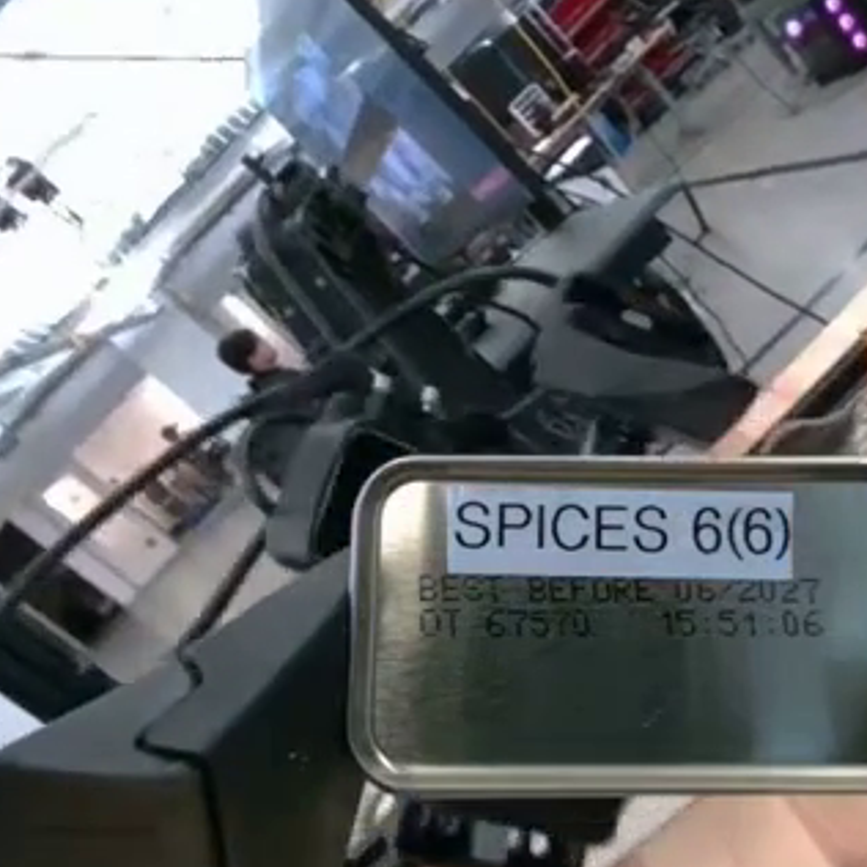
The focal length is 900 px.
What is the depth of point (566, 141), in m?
5.194
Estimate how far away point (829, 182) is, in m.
3.843
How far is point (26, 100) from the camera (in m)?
3.604
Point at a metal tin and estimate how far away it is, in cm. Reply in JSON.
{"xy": [602, 659], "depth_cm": 8.7}
